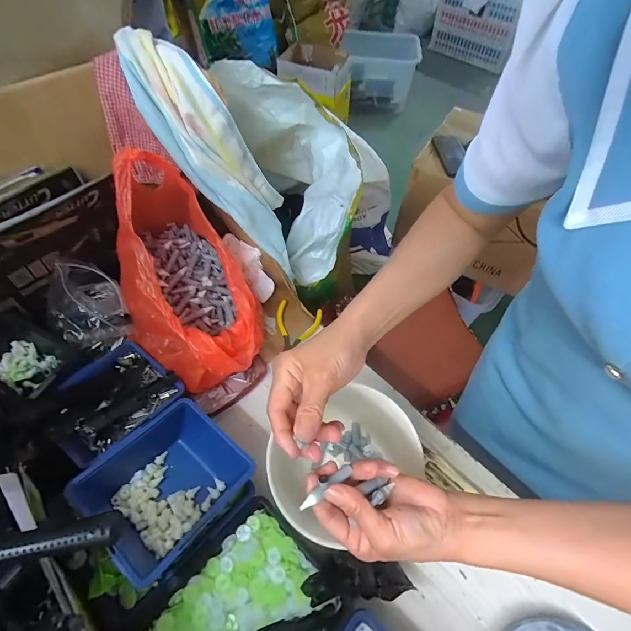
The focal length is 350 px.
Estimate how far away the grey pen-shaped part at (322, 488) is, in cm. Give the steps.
Endpoints: (299, 509), (351, 466)
True size ≈ 5.2 cm
Size in the image = sqrt((351 - 299)^2 + (509 - 466)^2) = 67 px
Depth = focal length * true size / size in the image = 350 * 5.2 / 67 = 27.2 cm
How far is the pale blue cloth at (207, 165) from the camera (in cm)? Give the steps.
Endpoints: (124, 27), (292, 279)
True size ≈ 41.3 cm
Size in the image = sqrt((292 - 124)^2 + (279 - 27)^2) = 303 px
Depth = focal length * true size / size in the image = 350 * 41.3 / 303 = 47.7 cm
